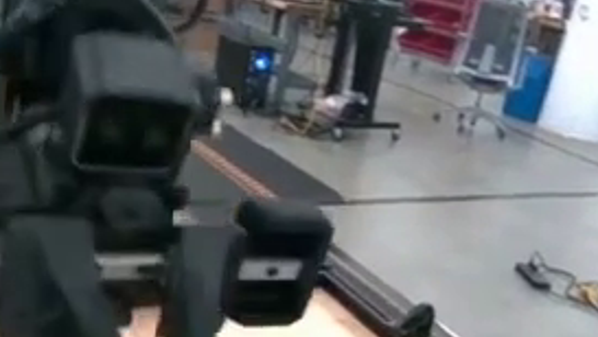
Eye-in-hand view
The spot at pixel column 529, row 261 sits 354cm from the camera.
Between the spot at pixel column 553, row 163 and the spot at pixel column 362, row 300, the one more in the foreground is the spot at pixel column 362, row 300.
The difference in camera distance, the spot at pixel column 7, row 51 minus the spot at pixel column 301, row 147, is -448cm.
